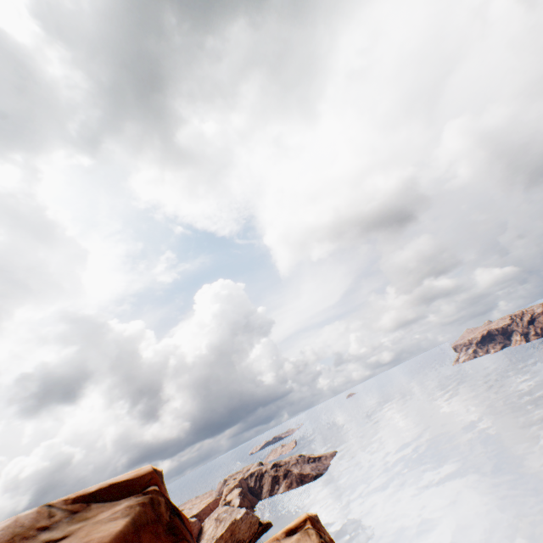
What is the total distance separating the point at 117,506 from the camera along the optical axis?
8.05 meters

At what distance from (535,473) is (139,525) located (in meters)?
69.6

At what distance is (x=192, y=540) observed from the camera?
7.96 metres

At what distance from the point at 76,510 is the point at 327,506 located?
89729mm

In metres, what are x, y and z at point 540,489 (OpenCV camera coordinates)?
(42.91, 34.67, 43.25)

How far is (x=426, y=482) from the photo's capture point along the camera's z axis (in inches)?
2425

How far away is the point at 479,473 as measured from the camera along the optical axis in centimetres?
5519

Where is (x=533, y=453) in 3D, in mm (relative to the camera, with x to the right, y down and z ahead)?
(51005, 35464, 52906)

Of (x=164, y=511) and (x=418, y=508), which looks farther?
(x=418, y=508)

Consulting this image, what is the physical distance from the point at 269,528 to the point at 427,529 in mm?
50725

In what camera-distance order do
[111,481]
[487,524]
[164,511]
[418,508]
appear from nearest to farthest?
[164,511] < [111,481] < [487,524] < [418,508]

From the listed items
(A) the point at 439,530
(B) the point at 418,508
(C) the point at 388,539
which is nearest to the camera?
(A) the point at 439,530

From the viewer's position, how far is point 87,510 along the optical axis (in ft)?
25.5

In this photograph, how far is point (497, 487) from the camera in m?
48.5

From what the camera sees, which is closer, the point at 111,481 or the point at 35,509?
the point at 35,509

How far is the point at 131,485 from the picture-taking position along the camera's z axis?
907 cm

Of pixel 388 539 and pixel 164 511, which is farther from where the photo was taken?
pixel 388 539

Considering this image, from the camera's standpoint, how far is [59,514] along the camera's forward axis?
746 centimetres

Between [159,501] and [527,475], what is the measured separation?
6857cm

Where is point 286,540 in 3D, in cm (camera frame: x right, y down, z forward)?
(114, 2074, 2091)

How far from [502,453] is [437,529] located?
25052 millimetres

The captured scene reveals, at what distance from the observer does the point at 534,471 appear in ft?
157

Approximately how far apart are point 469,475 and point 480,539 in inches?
770
